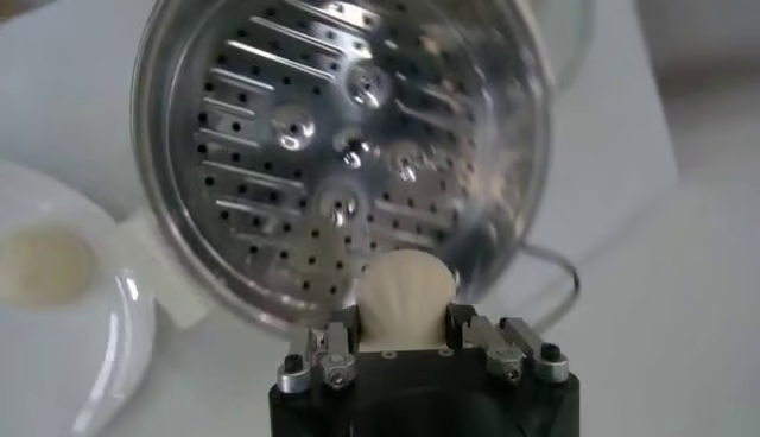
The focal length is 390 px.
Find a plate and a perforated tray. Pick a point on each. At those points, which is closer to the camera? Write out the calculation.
Plate: pixel (113, 356), depth ≈ 42.7 cm
Perforated tray: pixel (340, 154), depth ≈ 32.7 cm
Compare the depths: 32.7 < 42.7
Answer: perforated tray
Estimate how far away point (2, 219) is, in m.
0.370
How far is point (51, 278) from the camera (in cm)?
39.4
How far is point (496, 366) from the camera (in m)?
0.148
